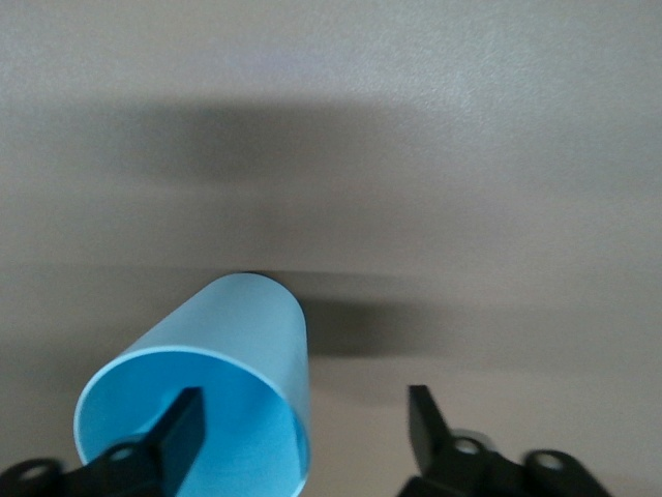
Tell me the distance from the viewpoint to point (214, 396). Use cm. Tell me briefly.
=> About 18.4cm.
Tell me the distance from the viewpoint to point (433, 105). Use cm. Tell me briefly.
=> About 17.0cm.
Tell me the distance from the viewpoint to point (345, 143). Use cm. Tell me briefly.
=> About 17.7cm.
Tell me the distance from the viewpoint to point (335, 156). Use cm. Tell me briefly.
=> About 17.9cm.
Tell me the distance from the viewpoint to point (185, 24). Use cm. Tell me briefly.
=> About 16.3cm.
